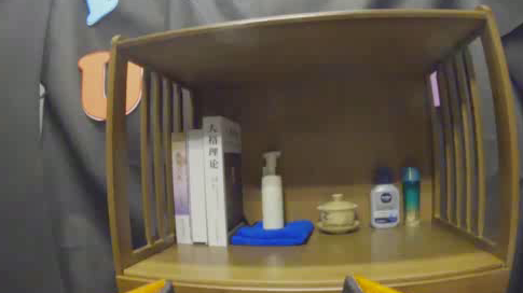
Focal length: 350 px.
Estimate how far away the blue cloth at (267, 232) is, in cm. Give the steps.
Real size ≈ 14.2 cm
Edges: (235, 232), (312, 232)
Size in the image = 312 − 235 = 77 px
Distance = focal length × real size ÷ size in the image = 350 × 14.2 ÷ 77 = 64.5 cm
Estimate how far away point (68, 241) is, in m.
1.134
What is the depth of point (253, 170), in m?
0.770
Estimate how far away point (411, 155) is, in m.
0.703
